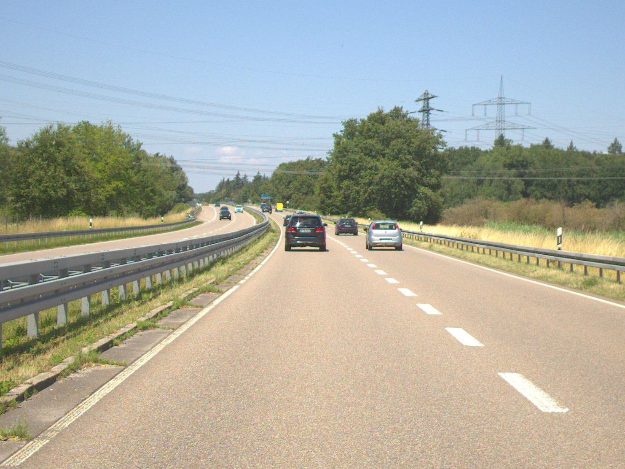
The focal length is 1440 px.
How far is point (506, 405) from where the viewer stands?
38.1ft

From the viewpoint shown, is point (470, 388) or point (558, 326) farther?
point (558, 326)

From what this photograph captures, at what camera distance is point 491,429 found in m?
10.3

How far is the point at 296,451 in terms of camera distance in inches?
365

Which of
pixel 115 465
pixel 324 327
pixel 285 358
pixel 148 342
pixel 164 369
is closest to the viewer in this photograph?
pixel 115 465

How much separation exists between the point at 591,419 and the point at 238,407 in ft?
9.05

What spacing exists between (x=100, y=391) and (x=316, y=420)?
2492 mm

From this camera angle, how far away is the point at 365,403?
1167 cm

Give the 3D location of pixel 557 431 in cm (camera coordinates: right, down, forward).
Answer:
(176, 140, 1032)

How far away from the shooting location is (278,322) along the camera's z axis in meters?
20.4

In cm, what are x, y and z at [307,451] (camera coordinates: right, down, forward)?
(-3, 138, 924)

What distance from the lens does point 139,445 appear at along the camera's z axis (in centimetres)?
948

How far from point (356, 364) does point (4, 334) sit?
3.76m

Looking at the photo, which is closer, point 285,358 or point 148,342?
point 285,358

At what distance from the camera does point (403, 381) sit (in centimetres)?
1330

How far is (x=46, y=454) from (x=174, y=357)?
6189 millimetres

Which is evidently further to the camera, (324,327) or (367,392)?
(324,327)

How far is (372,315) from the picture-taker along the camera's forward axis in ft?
71.8

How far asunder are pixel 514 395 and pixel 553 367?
2.41 metres

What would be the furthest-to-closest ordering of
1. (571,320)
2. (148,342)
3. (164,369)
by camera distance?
(571,320) > (148,342) > (164,369)

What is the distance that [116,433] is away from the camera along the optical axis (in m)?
10.1

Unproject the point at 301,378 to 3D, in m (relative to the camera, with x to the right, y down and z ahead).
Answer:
(-0.11, 1.34, 13.55)

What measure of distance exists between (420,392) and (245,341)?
5336 millimetres
